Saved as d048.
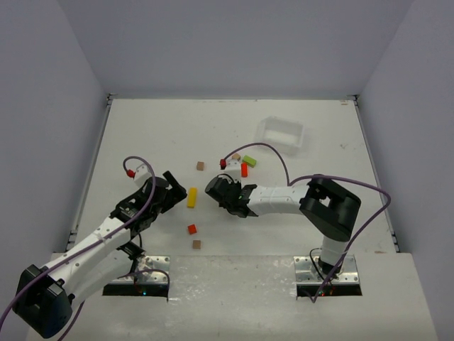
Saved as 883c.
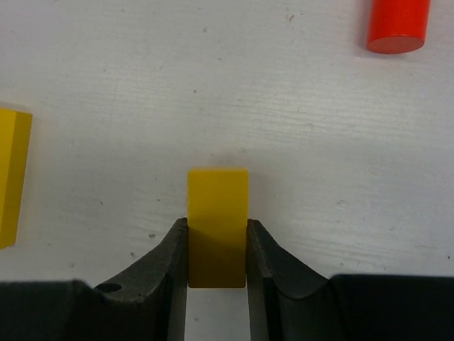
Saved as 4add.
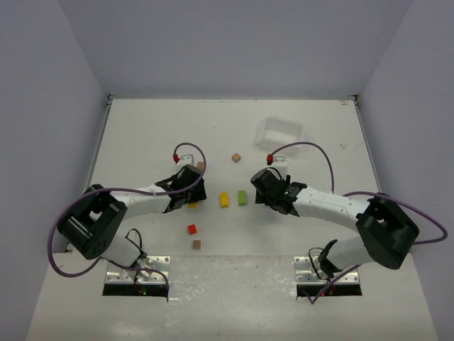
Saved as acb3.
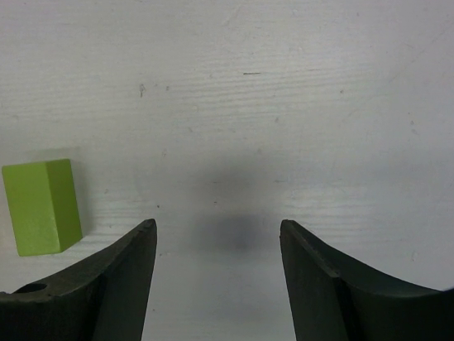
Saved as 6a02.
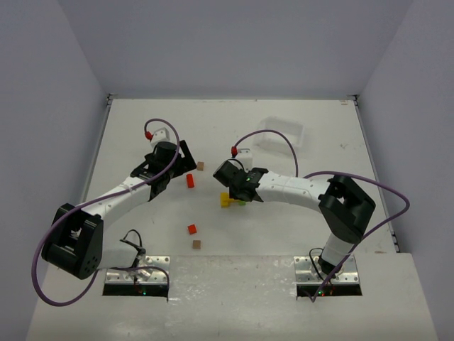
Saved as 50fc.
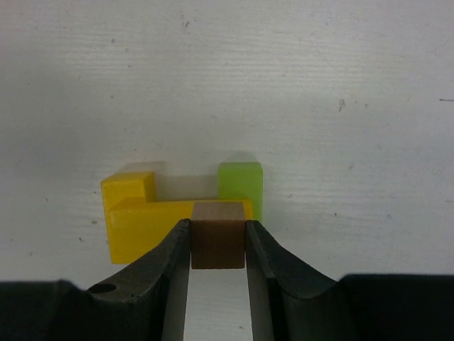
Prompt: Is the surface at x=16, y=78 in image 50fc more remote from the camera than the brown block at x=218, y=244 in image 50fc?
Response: Yes

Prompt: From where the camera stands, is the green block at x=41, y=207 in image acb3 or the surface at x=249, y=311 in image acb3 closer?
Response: The green block at x=41, y=207 in image acb3

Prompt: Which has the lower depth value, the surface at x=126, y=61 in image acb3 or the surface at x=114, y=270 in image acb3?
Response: The surface at x=114, y=270 in image acb3

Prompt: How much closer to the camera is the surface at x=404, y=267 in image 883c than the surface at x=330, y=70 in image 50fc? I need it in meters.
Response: 0.025 m

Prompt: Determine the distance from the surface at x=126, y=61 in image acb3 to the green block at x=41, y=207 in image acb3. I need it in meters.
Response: Around 0.090 m

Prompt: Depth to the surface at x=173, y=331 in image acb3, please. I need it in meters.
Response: Around 0.197 m

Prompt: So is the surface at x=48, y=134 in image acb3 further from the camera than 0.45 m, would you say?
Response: No

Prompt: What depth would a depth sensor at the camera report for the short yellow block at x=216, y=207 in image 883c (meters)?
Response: Around 0.131 m

